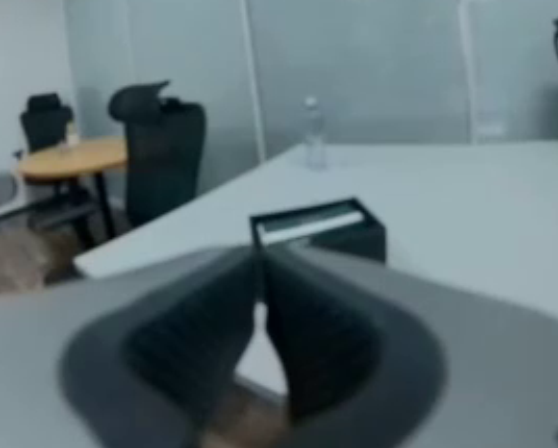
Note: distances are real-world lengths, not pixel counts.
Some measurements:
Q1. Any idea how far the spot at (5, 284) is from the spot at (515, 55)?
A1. 298.0 centimetres.

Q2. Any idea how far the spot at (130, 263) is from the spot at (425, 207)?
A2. 63.8 centimetres.

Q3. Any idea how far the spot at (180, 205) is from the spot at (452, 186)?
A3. 85.5 centimetres.

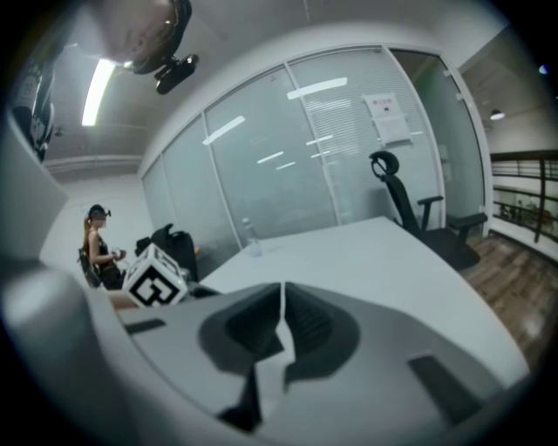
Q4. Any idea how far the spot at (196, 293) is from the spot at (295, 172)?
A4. 109.6 centimetres.

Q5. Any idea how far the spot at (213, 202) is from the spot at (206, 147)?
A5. 67.0 centimetres.

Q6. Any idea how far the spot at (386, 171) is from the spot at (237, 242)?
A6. 154.1 centimetres.

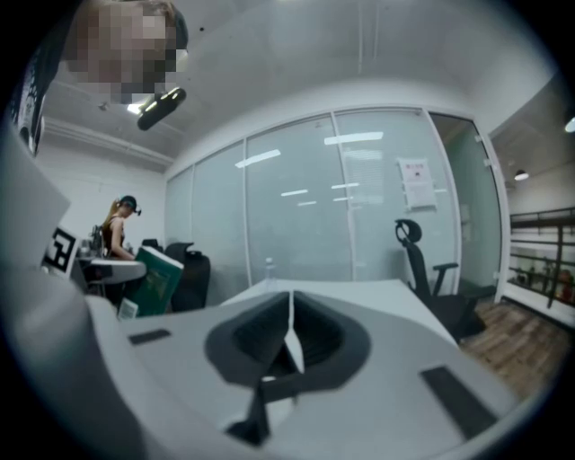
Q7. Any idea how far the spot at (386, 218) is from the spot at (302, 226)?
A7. 76.2 centimetres.

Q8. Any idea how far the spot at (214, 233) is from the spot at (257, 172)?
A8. 97.5 centimetres.

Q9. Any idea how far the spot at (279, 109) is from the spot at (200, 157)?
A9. 145.5 centimetres.

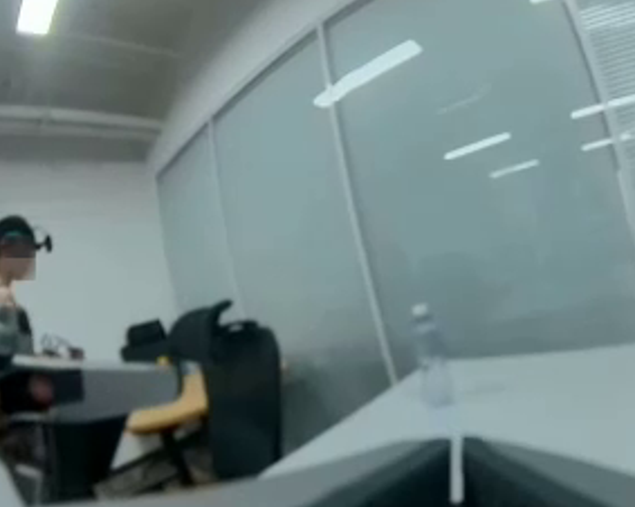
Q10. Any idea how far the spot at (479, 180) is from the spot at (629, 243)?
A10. 57.0 centimetres.

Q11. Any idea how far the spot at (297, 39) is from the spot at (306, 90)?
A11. 32.9 centimetres.

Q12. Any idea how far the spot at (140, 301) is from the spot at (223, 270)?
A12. 119.8 centimetres.

